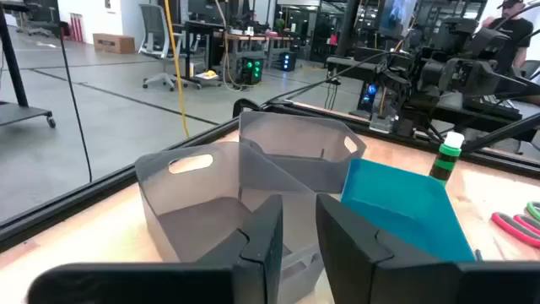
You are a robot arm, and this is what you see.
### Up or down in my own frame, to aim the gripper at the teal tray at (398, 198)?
Down.

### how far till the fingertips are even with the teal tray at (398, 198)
0.264 m.

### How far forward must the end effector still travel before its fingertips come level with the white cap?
0.289 m.

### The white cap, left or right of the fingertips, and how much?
0.257 m right.

